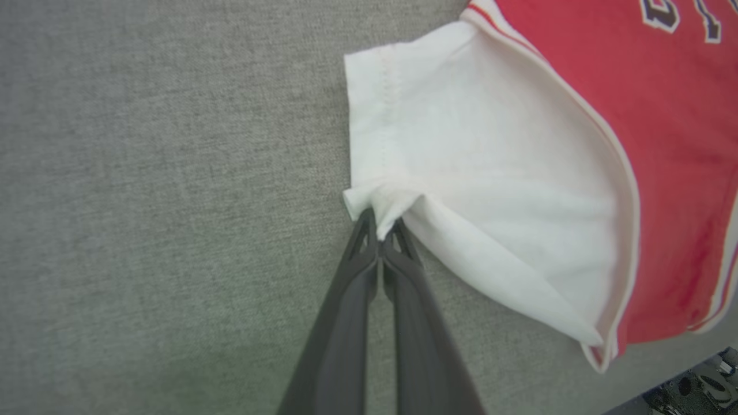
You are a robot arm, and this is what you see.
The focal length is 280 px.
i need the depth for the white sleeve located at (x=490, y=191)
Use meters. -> 0.110 meters
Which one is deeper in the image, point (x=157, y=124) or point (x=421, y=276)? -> Point (x=157, y=124)
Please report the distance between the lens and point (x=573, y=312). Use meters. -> 0.109 meters
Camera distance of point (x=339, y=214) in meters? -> 0.104 meters
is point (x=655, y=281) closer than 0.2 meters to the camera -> Yes
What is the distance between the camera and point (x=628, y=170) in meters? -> 0.116 meters
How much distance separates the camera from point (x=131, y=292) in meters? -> 0.091 meters
